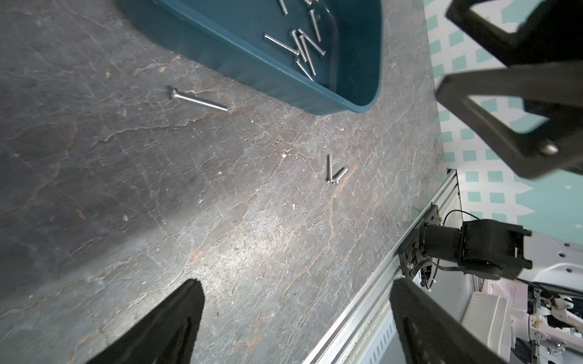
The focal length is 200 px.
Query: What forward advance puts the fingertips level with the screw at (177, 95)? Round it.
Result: Around 4 inches
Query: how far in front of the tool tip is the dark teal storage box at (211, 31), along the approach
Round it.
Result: Around 3 inches
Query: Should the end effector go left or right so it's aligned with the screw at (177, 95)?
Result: Left
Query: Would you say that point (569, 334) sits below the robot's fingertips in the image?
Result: Yes
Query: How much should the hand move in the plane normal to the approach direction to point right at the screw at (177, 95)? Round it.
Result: Left by 3 inches, up by 3 inches
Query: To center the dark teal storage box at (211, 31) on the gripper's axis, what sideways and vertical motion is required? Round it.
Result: Left by 2 inches, up by 4 inches
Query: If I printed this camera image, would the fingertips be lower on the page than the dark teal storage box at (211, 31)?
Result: Yes
